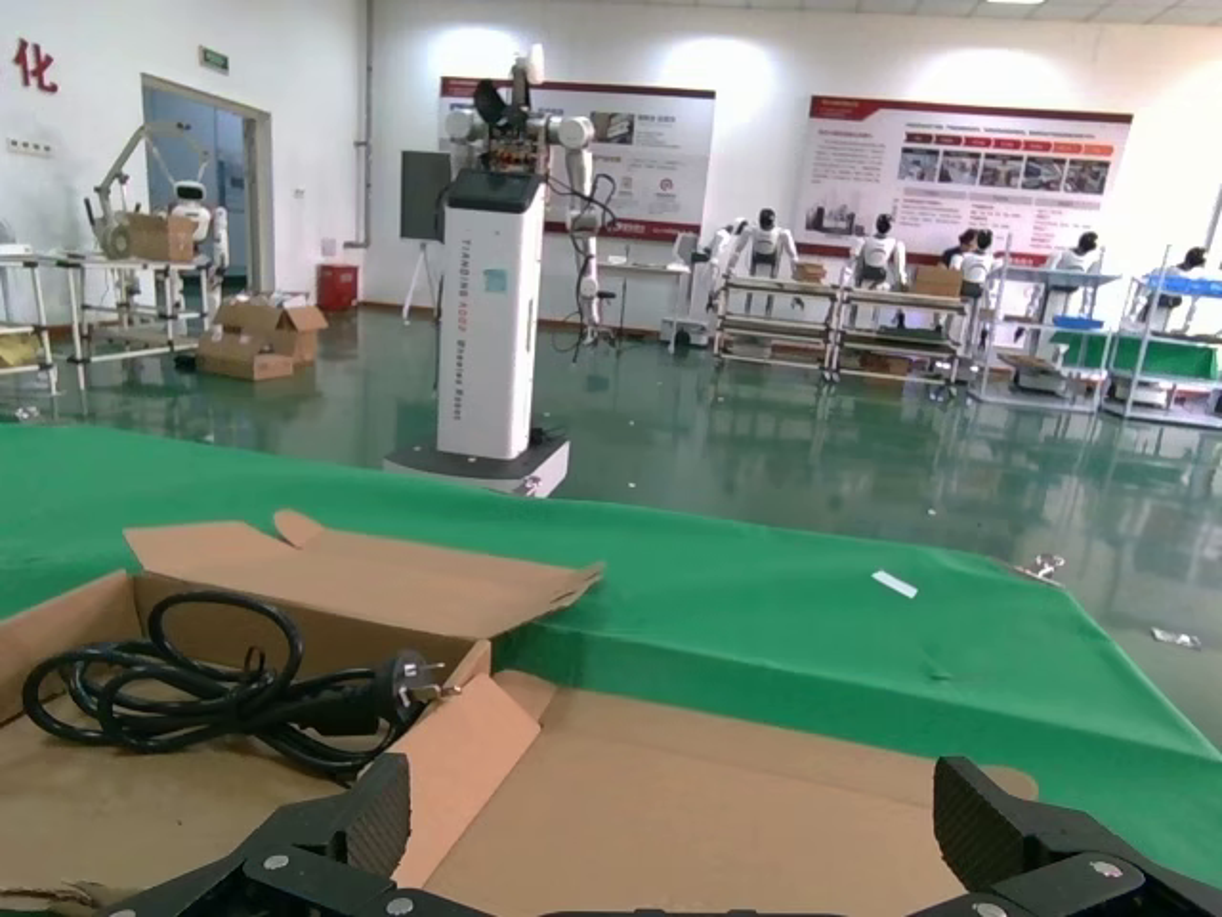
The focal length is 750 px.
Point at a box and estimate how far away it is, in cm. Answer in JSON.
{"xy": [930, 281], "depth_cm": 562.7}
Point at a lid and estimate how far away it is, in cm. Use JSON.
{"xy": [405, 583], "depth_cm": 55.5}
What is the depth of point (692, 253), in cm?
634.4
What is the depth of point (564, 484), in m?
3.24
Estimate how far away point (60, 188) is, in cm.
464.5
